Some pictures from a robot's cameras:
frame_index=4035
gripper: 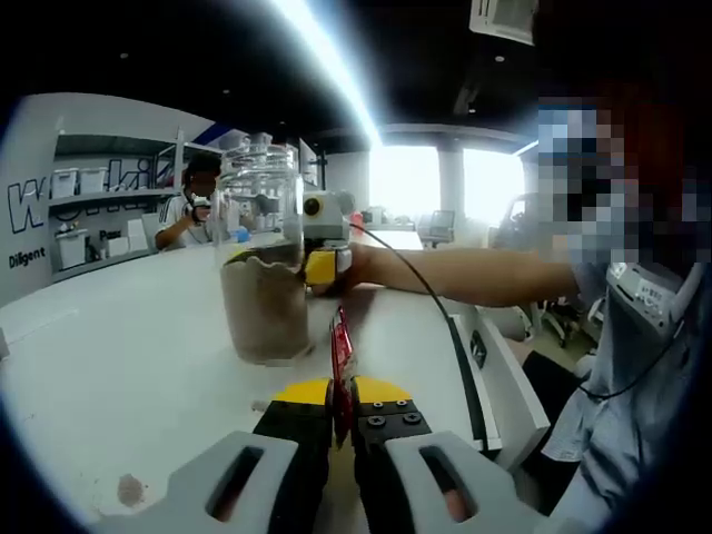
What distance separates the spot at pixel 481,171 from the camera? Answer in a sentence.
Measured from the camera, the spot at pixel 481,171 is 13.4 feet away.

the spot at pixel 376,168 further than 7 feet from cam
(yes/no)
yes

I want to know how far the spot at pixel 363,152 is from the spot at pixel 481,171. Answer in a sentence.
In the real scene, the spot at pixel 363,152 and the spot at pixel 481,171 are separated by 8.5 feet, point to point.

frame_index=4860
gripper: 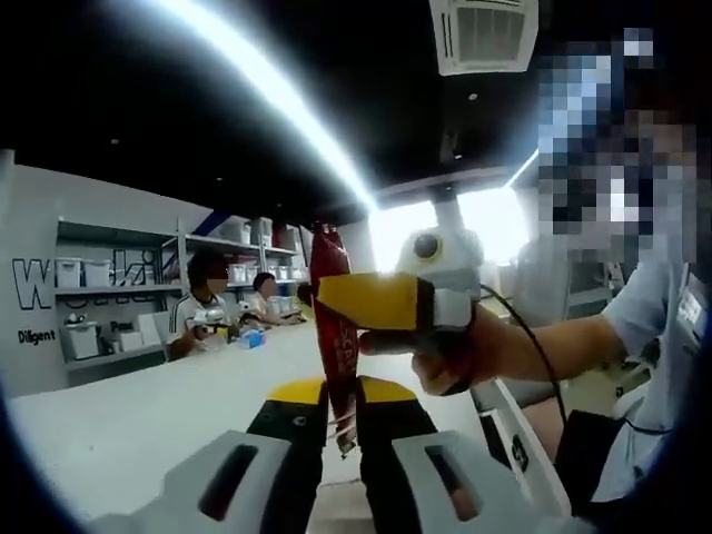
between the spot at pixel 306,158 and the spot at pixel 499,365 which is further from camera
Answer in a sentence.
Between the spot at pixel 306,158 and the spot at pixel 499,365, the object deeper in the scene is the spot at pixel 306,158.

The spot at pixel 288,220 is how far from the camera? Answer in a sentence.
Measured from the camera, the spot at pixel 288,220 is 14.8 feet away.

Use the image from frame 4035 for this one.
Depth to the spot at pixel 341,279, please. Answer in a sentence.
The spot at pixel 341,279 sits 1.1 feet from the camera.

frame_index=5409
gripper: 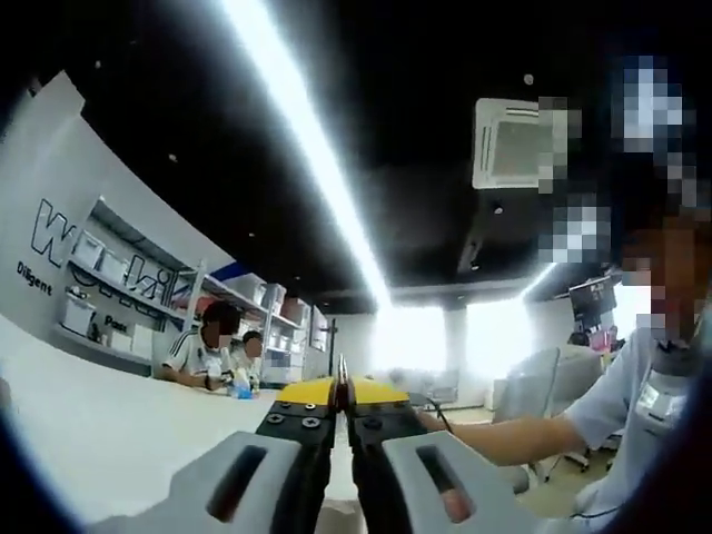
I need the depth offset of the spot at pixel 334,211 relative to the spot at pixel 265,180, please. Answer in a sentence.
The distance from the camera to the spot at pixel 334,211 exceeds that to the spot at pixel 265,180 by 1.4 feet.

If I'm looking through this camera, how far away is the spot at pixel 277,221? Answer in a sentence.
The camera sees the spot at pixel 277,221 at a depth of 9.2 feet.

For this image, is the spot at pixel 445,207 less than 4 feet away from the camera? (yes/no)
no

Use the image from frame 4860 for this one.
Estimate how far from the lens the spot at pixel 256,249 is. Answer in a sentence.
The z-distance from the camera to the spot at pixel 256,249 is 10.8 feet.

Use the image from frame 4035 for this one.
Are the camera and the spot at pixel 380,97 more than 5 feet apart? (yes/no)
yes

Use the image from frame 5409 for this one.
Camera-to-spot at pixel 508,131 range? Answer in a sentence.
The camera is separated from the spot at pixel 508,131 by 3.9 feet.

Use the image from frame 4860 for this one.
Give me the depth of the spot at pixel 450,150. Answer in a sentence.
From where the picture was taken, the spot at pixel 450,150 is about 9.9 feet away.

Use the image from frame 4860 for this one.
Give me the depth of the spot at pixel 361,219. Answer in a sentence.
The spot at pixel 361,219 has a depth from the camera of 17.6 feet.

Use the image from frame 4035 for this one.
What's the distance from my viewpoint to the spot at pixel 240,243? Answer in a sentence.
The scene depth at the spot at pixel 240,243 is 0.5 feet.

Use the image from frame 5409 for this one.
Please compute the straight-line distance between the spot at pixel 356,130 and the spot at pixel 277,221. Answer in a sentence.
The segment joining the spot at pixel 356,130 and the spot at pixel 277,221 has a length of 5.2 feet.

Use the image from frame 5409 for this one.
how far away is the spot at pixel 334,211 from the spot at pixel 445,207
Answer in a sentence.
From the spot at pixel 445,207 to the spot at pixel 334,211 it is 4.1 feet.

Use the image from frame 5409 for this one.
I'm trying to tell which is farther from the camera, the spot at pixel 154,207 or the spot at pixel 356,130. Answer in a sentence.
Depth comparison of the spot at pixel 154,207 and the spot at pixel 356,130: the farther is the spot at pixel 154,207.

